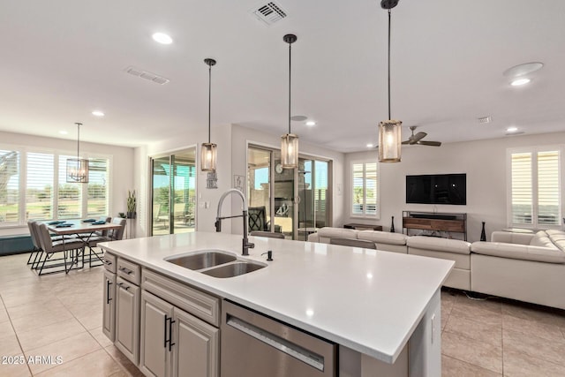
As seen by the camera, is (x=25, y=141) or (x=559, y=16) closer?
(x=559, y=16)

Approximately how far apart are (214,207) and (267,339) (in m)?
4.07

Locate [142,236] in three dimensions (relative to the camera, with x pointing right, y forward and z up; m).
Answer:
(-3.59, 6.91, -1.22)

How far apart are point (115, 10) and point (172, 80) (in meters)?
1.18

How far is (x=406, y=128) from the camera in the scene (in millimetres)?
5211

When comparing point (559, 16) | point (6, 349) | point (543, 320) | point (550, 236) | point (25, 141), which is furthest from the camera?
point (25, 141)

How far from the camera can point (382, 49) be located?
2379 millimetres

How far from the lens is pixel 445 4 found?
1.80 metres

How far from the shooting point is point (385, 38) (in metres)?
2.21

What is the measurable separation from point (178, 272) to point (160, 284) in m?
0.28

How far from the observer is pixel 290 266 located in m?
1.76

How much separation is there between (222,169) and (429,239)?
3.48 m

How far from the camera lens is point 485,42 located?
7.40 ft

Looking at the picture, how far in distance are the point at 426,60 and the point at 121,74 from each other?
3.10 meters

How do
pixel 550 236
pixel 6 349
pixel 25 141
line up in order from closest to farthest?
1. pixel 6 349
2. pixel 550 236
3. pixel 25 141

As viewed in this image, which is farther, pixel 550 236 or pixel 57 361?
pixel 550 236

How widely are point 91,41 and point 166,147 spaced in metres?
4.17

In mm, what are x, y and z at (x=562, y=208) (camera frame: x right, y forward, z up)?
(5510, 5305, -399)

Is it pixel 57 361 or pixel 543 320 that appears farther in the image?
pixel 543 320

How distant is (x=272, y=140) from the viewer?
18.5 feet

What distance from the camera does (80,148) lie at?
22.2ft

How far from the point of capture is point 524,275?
121 inches

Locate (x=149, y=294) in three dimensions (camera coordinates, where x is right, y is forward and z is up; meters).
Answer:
(-0.92, 1.86, -0.73)
